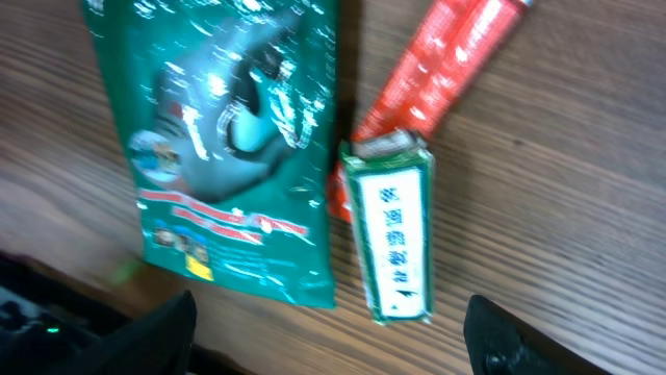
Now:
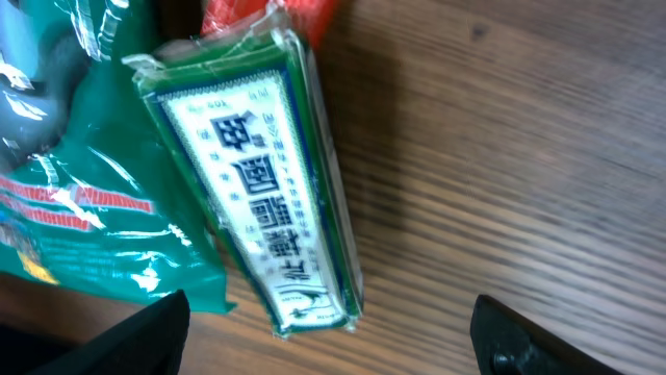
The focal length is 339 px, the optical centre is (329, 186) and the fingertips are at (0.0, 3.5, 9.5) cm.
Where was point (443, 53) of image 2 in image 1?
[496, 152]
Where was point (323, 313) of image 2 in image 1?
[411, 308]
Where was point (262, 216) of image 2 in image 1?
[390, 240]
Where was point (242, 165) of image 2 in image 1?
[388, 212]
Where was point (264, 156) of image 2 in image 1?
[401, 208]
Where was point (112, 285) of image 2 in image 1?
[255, 283]
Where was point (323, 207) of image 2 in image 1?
[427, 238]
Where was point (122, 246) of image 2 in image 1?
[276, 256]
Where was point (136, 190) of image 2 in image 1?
[300, 220]
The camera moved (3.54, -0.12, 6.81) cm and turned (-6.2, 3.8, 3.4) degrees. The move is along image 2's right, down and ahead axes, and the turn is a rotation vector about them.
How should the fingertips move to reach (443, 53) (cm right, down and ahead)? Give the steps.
In image 1: (496, 152)
Lens distortion: small
Without the rotation = (496, 152) rotated by (6.2, -3.8, -3.4) degrees = (468, 107)
Parallax in y = 107 − 53 = 54 px
Pixels from centre = 107 − 186 = -79 px
Depth = (focal length × move down − pixels from centre × move ahead) / parallax = (339 × (-0.12) − (-79) × 6.81) / 54 = (-40.68 − (-537.99)) / 54 = 497.31 / 54 = 9.2 cm
Right of the camera = (x − centre x) × depth / focal length = (443 − 329) × 9.2 / 339 = 3.1 cm
Down from the camera = (y − centre y) × depth / focal length = (53 − 186) × 9.2 / 339 = -3.6 cm
From the fingertips = (right, down, depth) − fingertips = (3.1, -3.6, 9.2) − (0.0, 3.5, 9.5) = (3.1, -7.1, -0.3) cm
Is that point where the fingertips would close? no
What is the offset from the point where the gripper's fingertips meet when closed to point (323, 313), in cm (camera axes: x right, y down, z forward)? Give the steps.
In image 1: (411, 308)
Lens distortion: small
Without the rotation = (411, 308) rotated by (6.2, -3.8, -3.4) degrees = (391, 262)
Parallax in x = 391 − 323 = 68 px
Pixels from centre = 391 − 329 = 62 px
Depth = (focal length × move right − pixels from centre × move ahead) / parallax = (339 × 3.54 − 62 × 6.81) / 68 = (1200.06 − 422.22) / 68 = 777.84 / 68 = 11.4 cm
Right of the camera = (x − centre x) × depth / focal length = (323 − 329) × 11.4 / 339 = -0.2 cm
Down from the camera = (y − centre y) × depth / focal length = (313 − 186) × 11.4 / 339 = 4.3 cm
From the fingertips = (right, down, depth) − fingertips = (-0.2, 4.3, 11.4) − (0.0, 3.5, 9.5) = (-0.2, 0.8, 1.9) cm
Is that point where the fingertips would close? maybe
